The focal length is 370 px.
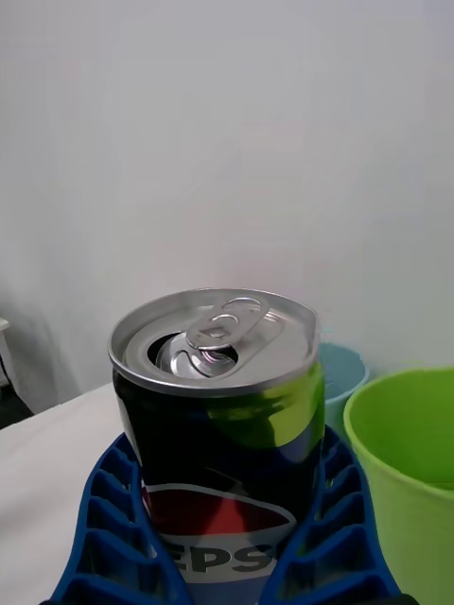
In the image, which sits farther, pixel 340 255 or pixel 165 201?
pixel 165 201

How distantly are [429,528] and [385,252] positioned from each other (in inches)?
9.60

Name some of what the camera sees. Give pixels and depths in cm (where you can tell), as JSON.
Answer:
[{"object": "light blue bin", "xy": [341, 373], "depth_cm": 42.1}, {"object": "can", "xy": [223, 424]}]

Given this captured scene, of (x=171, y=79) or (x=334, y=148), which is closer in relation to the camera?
(x=334, y=148)

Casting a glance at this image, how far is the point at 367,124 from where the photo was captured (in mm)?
349

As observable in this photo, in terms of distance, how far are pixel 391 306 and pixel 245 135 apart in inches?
10.63

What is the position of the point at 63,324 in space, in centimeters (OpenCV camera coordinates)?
(-51.8, 6.3, 120.7)

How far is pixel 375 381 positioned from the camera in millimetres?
328

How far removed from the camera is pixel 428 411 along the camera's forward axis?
331 millimetres

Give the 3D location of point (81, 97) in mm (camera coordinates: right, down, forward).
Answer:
(-274, -403, 712)

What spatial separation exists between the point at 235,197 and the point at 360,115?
0.634 feet

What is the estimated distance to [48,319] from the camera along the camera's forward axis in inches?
51.75

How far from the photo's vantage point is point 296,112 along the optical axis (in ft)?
1.31

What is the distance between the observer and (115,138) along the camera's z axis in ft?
2.22

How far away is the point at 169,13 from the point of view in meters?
0.49

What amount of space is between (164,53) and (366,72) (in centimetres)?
31.7

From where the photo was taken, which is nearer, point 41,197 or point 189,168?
point 189,168

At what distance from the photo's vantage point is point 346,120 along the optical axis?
0.36 meters
